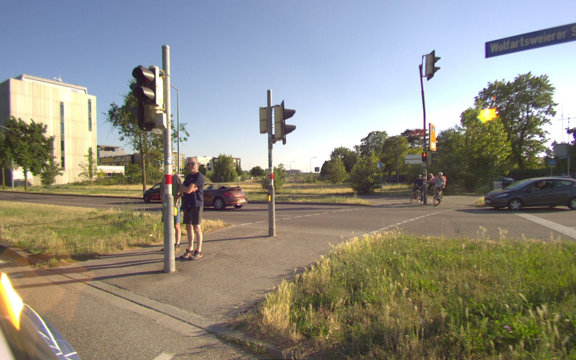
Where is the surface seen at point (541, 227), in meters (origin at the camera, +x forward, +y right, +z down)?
(7.93, 6.84, 1.24)

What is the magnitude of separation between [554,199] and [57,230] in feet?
60.7

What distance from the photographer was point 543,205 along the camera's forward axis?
45.9 feet

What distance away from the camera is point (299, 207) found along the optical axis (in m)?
15.2

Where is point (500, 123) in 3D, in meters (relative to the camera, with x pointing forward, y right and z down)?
(25.17, 18.25, -4.52)

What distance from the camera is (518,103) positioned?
5943 cm

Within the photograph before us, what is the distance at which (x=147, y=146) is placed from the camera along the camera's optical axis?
32079 mm

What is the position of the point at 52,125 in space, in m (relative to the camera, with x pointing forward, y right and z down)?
(72.88, -56.20, -12.74)

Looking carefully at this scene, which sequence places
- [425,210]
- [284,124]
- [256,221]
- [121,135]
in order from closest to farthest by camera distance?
[284,124] → [256,221] → [425,210] → [121,135]

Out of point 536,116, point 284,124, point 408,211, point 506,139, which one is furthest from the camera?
point 536,116

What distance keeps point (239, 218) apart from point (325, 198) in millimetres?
10232

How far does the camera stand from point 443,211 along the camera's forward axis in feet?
40.9

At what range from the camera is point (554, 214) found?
35.2 feet

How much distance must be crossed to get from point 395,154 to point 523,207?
66051 mm

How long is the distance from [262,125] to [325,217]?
446 cm

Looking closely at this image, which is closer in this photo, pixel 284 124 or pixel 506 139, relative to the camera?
pixel 284 124

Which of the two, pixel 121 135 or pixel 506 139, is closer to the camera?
pixel 506 139

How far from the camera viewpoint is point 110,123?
28.3 m

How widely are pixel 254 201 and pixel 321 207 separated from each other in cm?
336

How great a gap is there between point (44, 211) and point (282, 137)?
10.3 m

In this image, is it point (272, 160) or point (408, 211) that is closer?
point (272, 160)

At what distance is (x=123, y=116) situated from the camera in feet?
86.9

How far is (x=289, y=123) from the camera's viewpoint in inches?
279
